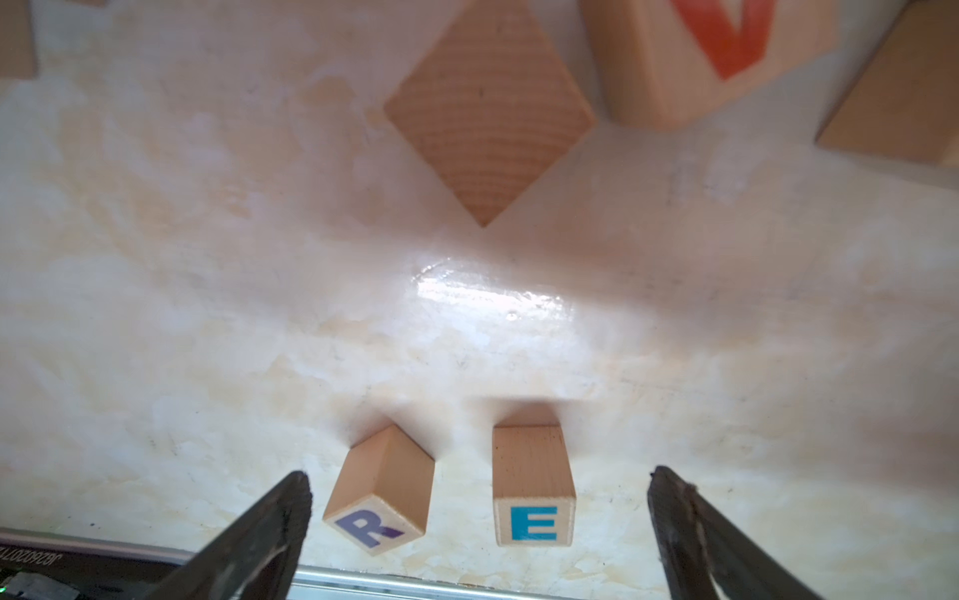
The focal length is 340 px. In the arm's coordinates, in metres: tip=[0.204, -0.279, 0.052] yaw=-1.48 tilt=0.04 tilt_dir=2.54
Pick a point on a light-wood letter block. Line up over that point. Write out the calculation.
Light-wood letter block: pixel (377, 507)
Spot straight below the gripper: (477, 381)
Gap right in the image ≈ -0.036 m
Gap up in the image ≈ -0.033 m
Image right, in the arm's axes = (cos(yaw), sin(yaw)) = (cos(-1.48), sin(-1.48)) = (0.091, -0.996)
Image up, in the arm's axes = (-sin(yaw), cos(yaw)) = (0.996, 0.091)
Move = gap right * image right + gap up * image up = -0.036 * (0.091, -0.996) + (-0.033) * (0.996, 0.091) = (-0.036, 0.033) m
Target = tip + move = (0.204, -0.279) + (-0.036, 0.033) = (0.168, -0.246) m
Length of the move = sqrt((-0.036)^2 + 0.033^2) = 0.049 m
Lined up already (within 0.02 m)? 0.049 >= 0.02, so no
